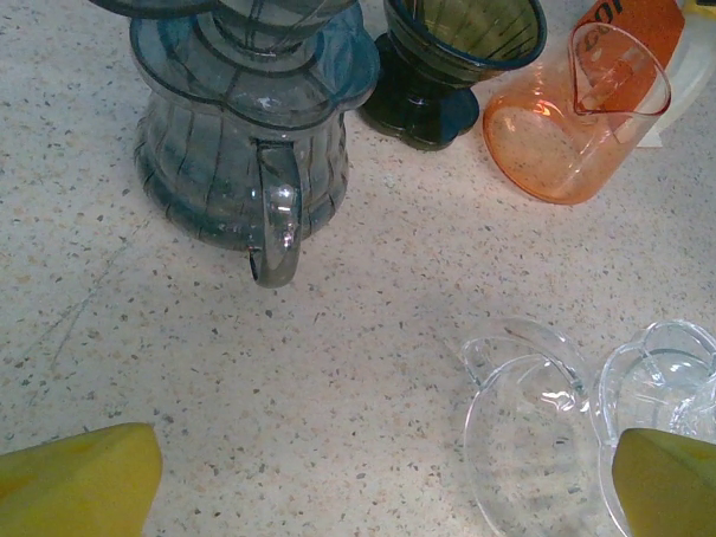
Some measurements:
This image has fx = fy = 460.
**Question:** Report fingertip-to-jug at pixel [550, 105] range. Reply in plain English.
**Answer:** That's about 0.354 metres.

